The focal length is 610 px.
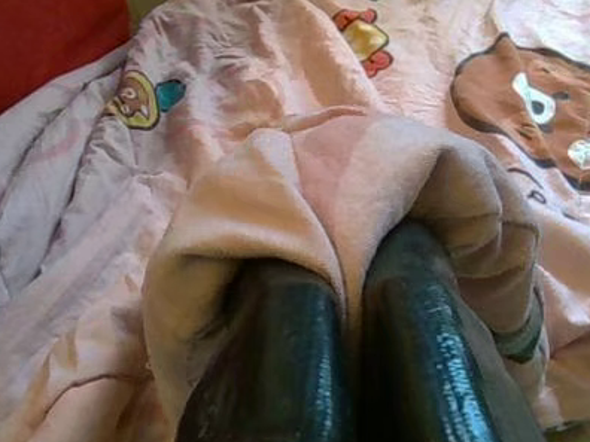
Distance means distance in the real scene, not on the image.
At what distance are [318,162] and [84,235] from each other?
1.370 ft

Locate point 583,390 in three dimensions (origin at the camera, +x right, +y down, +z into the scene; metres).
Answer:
(0.178, 0.105, 0.357)

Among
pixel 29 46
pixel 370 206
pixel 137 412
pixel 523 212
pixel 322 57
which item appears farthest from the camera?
pixel 322 57

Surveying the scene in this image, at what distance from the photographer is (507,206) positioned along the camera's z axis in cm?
10.5

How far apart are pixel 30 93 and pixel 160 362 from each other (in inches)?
22.26

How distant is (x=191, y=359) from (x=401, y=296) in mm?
41

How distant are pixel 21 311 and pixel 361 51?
0.429 metres

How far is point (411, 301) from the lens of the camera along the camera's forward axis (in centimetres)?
6.7

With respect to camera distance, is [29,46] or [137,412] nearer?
[137,412]

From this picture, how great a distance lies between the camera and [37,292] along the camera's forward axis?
431 millimetres

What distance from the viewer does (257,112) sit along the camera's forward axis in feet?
1.918

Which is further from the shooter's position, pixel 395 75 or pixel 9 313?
pixel 395 75

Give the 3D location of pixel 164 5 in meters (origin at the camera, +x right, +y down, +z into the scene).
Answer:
(-0.153, -0.254, 0.717)

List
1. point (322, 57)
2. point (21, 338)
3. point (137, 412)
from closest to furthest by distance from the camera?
point (137, 412)
point (21, 338)
point (322, 57)

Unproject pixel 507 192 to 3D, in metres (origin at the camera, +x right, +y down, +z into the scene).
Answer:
(0.038, -0.005, 0.104)

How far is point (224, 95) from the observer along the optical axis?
61.7 centimetres

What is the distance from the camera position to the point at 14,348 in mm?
404

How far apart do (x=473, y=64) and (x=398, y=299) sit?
1.962ft

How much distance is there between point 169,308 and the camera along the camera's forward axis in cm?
8.9

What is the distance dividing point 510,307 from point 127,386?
25.3cm

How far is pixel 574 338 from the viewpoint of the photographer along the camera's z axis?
13.50 inches

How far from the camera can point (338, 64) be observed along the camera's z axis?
0.621 metres
